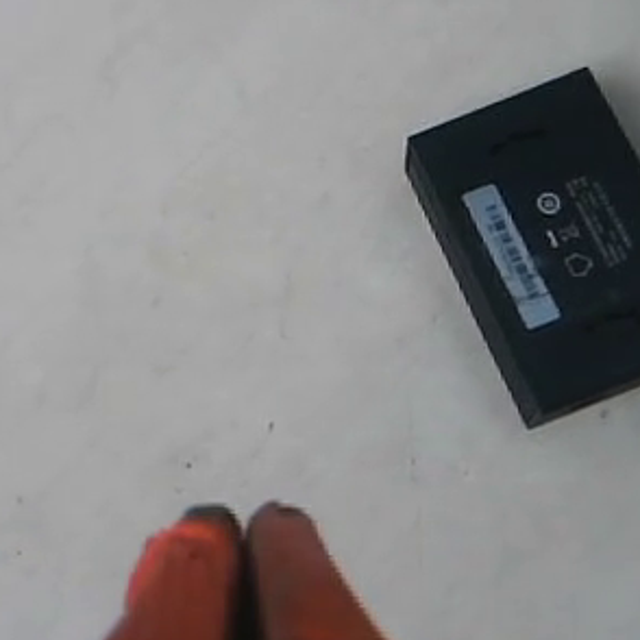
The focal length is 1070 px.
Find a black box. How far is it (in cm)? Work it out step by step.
Location: (586, 292)
Endpoints: (499, 102), (633, 384)
Size in pixels = √((633 − 499)² + (384 − 102)²) = 312 px
Actual size ≈ 8.0 cm
Depth = focal length × actual size / size in pixels = 1070 × 8.0 / 312 = 27.4 cm
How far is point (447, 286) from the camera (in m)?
0.295
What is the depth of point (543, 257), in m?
0.271
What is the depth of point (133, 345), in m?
0.300
